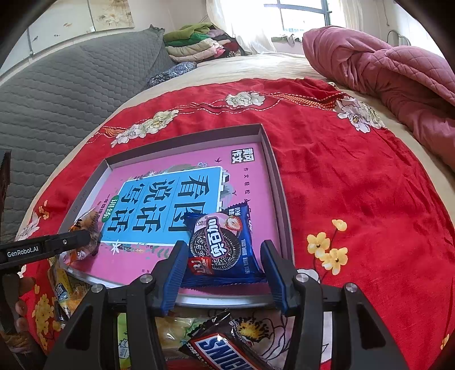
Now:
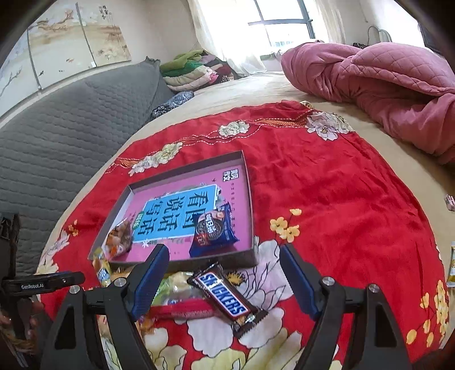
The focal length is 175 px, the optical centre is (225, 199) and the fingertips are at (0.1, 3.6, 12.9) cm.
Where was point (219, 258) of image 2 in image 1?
[232, 307]
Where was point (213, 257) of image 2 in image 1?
[221, 306]
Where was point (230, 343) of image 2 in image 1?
out of view
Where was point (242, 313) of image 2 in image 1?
out of view
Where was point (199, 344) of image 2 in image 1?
out of view
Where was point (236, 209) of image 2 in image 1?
[252, 211]
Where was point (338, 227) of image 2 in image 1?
[395, 257]
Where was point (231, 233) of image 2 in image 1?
[253, 262]
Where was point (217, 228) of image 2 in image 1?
[229, 249]
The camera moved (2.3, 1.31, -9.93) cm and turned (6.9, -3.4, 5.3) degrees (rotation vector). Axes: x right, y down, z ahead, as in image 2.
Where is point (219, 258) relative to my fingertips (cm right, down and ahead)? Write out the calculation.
In image 1: (232, 307)
Lens distortion: too large to triangulate
Depth: about 18.4 cm
Right of the camera: about -0.7 cm
Down from the camera: about 6.4 cm
From the fingertips = (right, down, depth) - fingertips = (-0.7, 6.4, 18.4) - (0.1, 3.6, 12.9) = (-0.8, 2.8, 5.5) cm
Between the fingers? no
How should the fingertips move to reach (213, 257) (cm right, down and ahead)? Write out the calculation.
In image 1: (221, 306)
Lens distortion: too large to triangulate
Depth: about 18.4 cm
Right of the camera: about -1.3 cm
Down from the camera: about 6.4 cm
From the fingertips = (right, down, depth) - fingertips = (-1.3, 6.4, 18.4) - (0.1, 3.6, 12.9) = (-1.4, 2.8, 5.5) cm
Between the fingers? no
